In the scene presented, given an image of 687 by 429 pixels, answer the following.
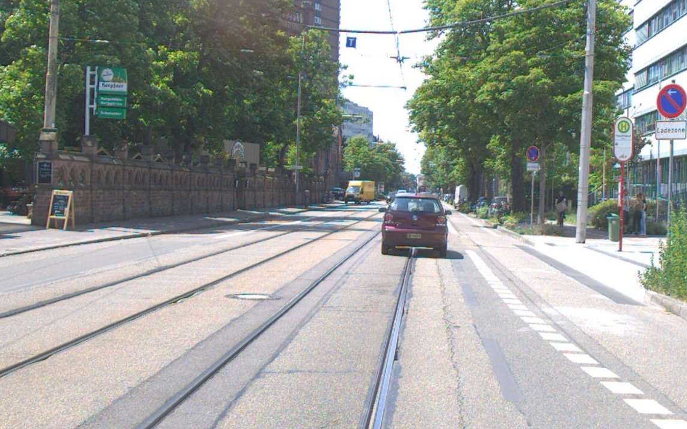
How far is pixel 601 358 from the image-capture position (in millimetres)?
9212

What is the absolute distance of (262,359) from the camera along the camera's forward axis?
28.6 feet

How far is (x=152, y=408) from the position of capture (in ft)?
22.4

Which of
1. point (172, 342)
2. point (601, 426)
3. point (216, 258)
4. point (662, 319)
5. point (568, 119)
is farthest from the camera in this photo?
point (568, 119)

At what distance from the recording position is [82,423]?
6348 mm

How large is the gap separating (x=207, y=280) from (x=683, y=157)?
4510cm

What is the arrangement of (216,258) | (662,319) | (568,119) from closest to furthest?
(662,319) → (216,258) → (568,119)

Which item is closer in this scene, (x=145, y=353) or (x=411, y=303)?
(x=145, y=353)

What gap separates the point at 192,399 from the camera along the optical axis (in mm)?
7173

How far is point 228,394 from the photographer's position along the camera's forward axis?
23.7 ft

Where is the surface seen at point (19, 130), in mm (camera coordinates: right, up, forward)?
(-11683, 2886, 36051)

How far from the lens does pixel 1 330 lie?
10295 millimetres

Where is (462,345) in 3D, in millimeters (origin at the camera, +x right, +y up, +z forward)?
(1184, -1239, 9618)

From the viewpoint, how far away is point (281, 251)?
2420cm

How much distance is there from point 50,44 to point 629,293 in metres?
26.8

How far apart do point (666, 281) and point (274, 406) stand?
1002 centimetres

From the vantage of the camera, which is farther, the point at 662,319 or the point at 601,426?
the point at 662,319

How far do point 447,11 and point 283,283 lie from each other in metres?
30.7

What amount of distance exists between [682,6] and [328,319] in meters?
51.5

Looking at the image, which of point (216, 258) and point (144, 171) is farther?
point (144, 171)

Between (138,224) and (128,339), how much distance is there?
87.4ft

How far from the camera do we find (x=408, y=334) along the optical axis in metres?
10.5

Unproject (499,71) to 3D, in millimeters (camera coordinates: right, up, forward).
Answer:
(6340, 5525, 39033)
